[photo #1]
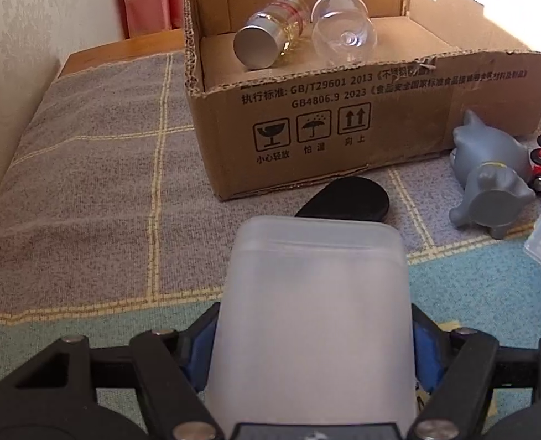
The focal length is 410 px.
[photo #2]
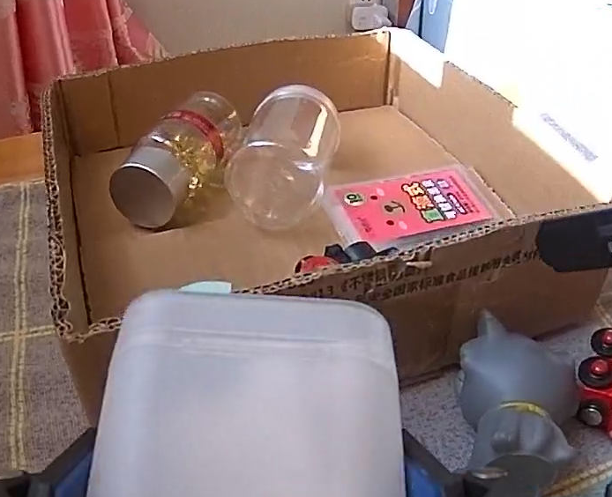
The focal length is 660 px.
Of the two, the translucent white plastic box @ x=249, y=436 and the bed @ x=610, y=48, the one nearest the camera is the translucent white plastic box.
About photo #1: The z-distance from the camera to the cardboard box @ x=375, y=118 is 23 cm.
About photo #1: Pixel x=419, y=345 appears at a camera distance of 11 cm.
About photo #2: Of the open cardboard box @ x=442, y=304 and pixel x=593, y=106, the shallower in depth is the open cardboard box @ x=442, y=304.
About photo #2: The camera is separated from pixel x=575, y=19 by 112 cm.
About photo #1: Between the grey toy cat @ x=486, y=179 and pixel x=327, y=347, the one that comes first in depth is pixel x=327, y=347.
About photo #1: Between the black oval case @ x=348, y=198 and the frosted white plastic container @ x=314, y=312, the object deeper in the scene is the black oval case.
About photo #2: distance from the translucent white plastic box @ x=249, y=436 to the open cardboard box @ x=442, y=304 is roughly 17 cm
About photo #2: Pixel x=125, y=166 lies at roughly 34 cm from the camera.
